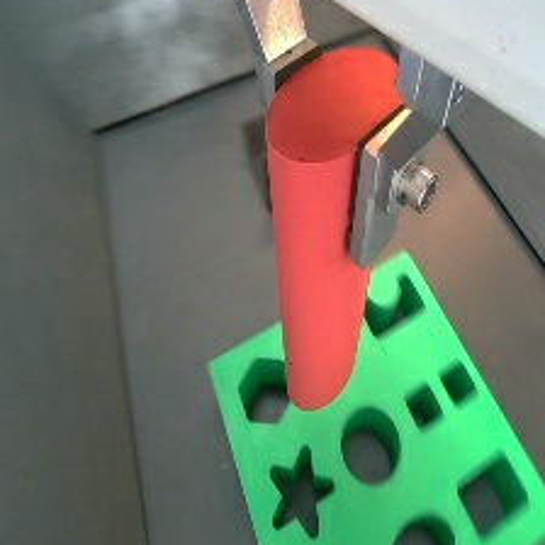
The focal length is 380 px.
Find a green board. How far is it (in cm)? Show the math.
Location: (456, 480)
Edges: (256, 529), (490, 395)
Span in the image = √((490 − 256)² + (529 − 395)²) = 270 px
Actual span ≈ 22.7 cm
Depth = focal length × actual span ÷ span in the image = 380 × 22.7 ÷ 270 = 31.9 cm
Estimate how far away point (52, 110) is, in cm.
53.1
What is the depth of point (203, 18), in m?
0.600
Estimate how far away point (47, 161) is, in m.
0.479
